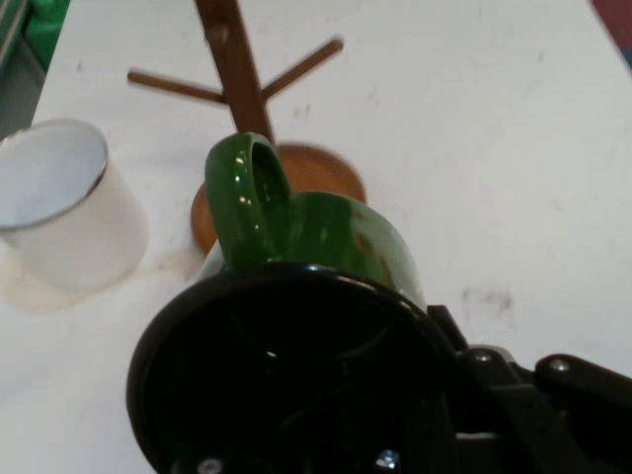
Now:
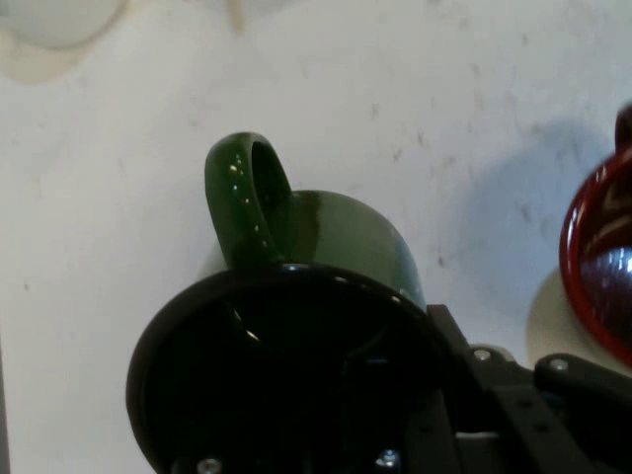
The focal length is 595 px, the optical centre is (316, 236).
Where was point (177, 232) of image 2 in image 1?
out of view
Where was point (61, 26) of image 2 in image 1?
[71, 277]
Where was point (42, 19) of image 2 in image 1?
[57, 270]
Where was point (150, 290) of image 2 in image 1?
out of view
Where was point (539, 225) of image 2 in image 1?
out of view
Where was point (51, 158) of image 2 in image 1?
[16, 391]
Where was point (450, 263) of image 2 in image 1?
out of view
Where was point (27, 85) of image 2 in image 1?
[18, 312]
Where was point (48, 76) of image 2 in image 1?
[42, 310]
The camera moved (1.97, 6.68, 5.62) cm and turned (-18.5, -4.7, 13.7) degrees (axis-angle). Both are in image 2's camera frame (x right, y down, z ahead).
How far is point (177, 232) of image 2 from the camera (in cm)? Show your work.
In image 1: out of view, so can't triangulate
Depth ≈ 38.3 cm
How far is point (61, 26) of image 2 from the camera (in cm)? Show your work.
In image 1: (71, 277)
Lens distortion: small
Corrected for the turn = (71, 277) rotated by (18.5, 4.7, -13.7) degrees = (117, 136)
Disparity in y = 136 - 26 = 110 px
Pixels from centre = 136 - 236 = -100 px
Depth = (focal length * move down - pixels from centre * move ahead) / disparity = (595 * 6.68 - (-100) * 5.62) / 110 = (3974.6 - (-562)) / 110 = 4536.6 / 110 = 41.2 cm
